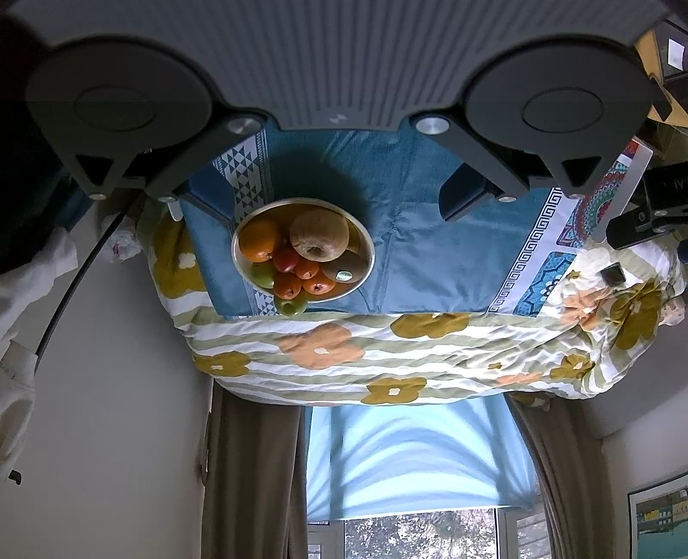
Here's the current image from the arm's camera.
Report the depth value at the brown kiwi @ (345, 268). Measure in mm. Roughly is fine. Maybe 425 mm.
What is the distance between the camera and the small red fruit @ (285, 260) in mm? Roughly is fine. I'd estimate 406 mm.
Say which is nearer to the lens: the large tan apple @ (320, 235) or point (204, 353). That would be the large tan apple @ (320, 235).
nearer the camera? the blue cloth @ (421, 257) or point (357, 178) That's point (357, 178).
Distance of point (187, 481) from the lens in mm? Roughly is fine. Looks like 1132 mm.
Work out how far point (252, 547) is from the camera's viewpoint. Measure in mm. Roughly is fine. Estimated at 1099 mm.
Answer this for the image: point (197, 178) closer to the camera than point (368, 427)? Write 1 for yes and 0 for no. 1
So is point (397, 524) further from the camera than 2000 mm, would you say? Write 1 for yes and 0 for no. 0
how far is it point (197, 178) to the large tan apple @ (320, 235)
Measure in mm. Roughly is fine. About 276 mm apart.
